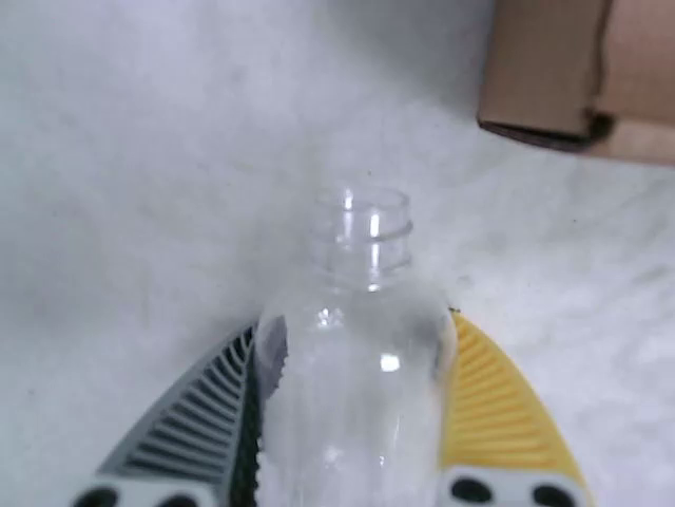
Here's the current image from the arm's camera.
Q: Could you figure out which of the point at <213, 404> and the point at <501, 469> is farther away?
(A) the point at <501, 469>
(B) the point at <213, 404>
A: B
Q: does the camera sit more than 9.5 in from the point at <484, 457>
(A) Yes
(B) No
A: B
Q: What's the 3D distance the point at <484, 457> to the point at <520, 153>?
(A) 3 in
(B) 2 in
A: A
Q: Let me know the depth of the point at <265, 81>.
(A) 8 in
(B) 1 in
(C) 4 in
(D) 2 in
A: C
Q: Estimate the distance from the camera to the point at <625, 16>.
(A) 4 in
(B) 9 in
(C) 2 in
(D) 1 in
A: C
